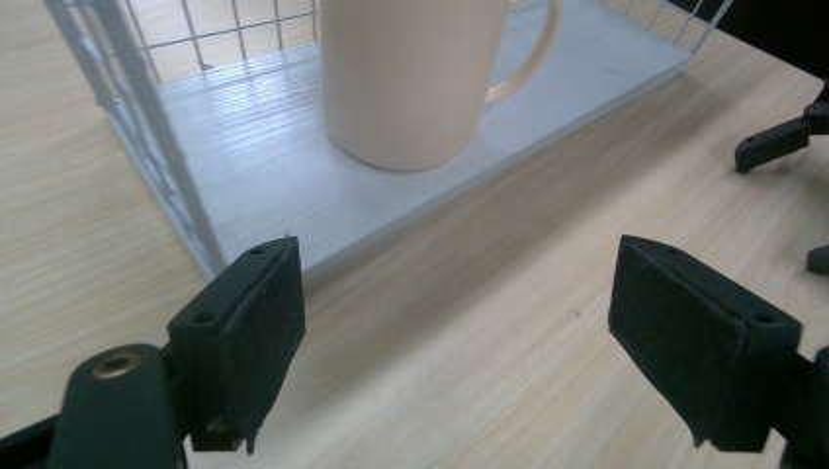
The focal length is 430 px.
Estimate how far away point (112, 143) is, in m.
0.226
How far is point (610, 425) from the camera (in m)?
0.170
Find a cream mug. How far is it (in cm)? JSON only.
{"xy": [409, 49], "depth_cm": 16.3}
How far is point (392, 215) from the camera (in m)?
0.201
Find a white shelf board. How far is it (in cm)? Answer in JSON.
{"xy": [284, 186], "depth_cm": 20.3}
